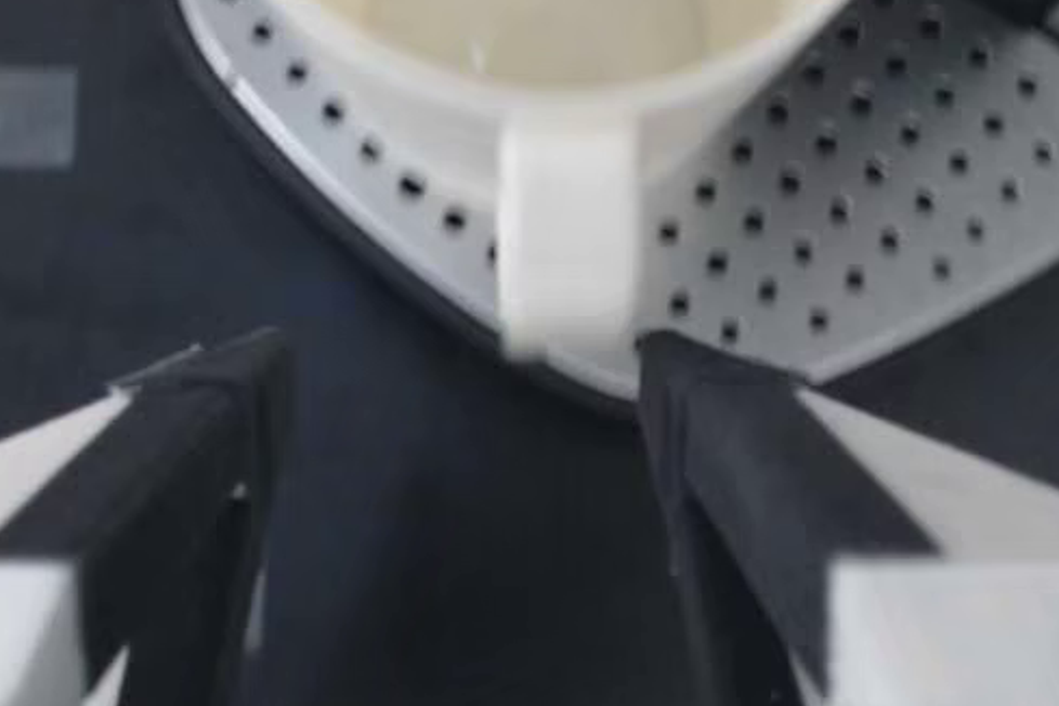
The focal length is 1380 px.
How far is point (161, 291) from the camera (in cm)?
25.8
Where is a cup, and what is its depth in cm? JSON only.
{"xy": [548, 9], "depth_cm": 22.8}
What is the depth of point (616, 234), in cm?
14.9
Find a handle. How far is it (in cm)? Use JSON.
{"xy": [572, 187], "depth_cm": 14.7}
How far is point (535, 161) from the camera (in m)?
0.147
